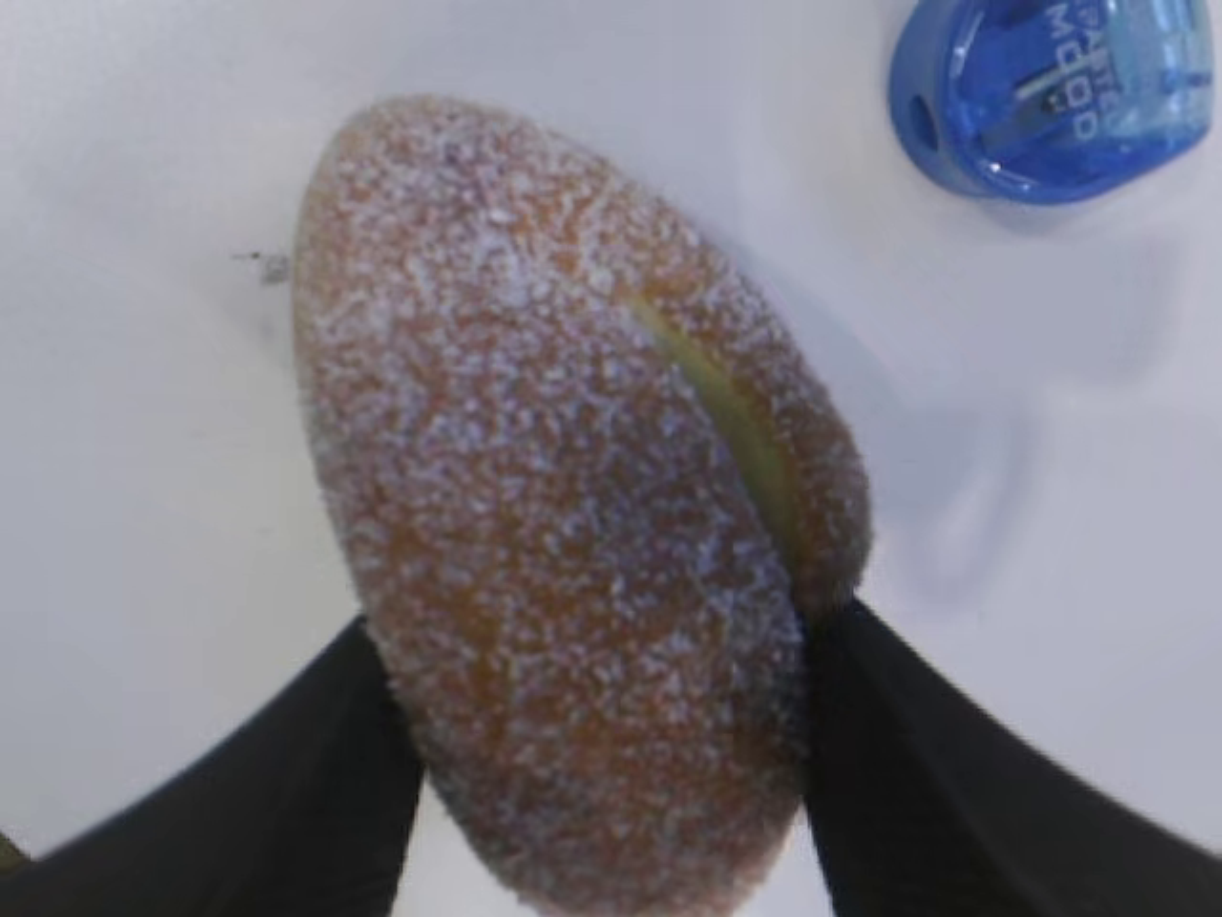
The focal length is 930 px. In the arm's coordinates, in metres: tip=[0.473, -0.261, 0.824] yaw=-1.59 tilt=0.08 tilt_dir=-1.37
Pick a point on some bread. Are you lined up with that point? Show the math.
Bread: at (573, 516)
Where the gripper would land: (605, 618)
Error right in the image ~ -0.006 m
Error up in the image ~ 0.029 m
Image right, in the arm's axes = (cos(yaw), sin(yaw)) = (cos(-1.59), sin(-1.59)) = (-0.019, -1.000)
Image up, in the arm's axes = (-sin(yaw), cos(yaw)) = (1.000, -0.019)
Move = error right * image right + error up * image up = -0.006 * (-0.019, -1.000) + 0.029 * (1.000, -0.019) = (0.029, 0.005) m
Goal = tip + move = (0.473, -0.261) + (0.029, 0.005) = (0.502, -0.256) m
Length of the move = sqrt(0.029**2 + 0.005**2) = 0.029 m
Lined up (within 0.02 m)? 0.029 >= 0.02, so no
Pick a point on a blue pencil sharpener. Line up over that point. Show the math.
Blue pencil sharpener: at (1051, 94)
Where the gripper would land: (605, 618)
Error right in the image ~ 0.063 m
Error up in the image ~ 0.062 m
Image right, in the arm's axes = (cos(yaw), sin(yaw)) = (cos(-1.59), sin(-1.59)) = (-0.019, -1.000)
Image up, in the arm's axes = (-sin(yaw), cos(yaw)) = (1.000, -0.019)
Move = error right * image right + error up * image up = 0.063 * (-0.019, -1.000) + 0.062 * (1.000, -0.019) = (0.061, -0.064) m
Goal = tip + move = (0.473, -0.261) + (0.061, -0.064) = (0.534, -0.325) m
Length of the move = sqrt(0.061**2 + (-0.064)**2) = 0.088 m
Lined up before moving (within 0.02 m)? 0.088 >= 0.02, so no
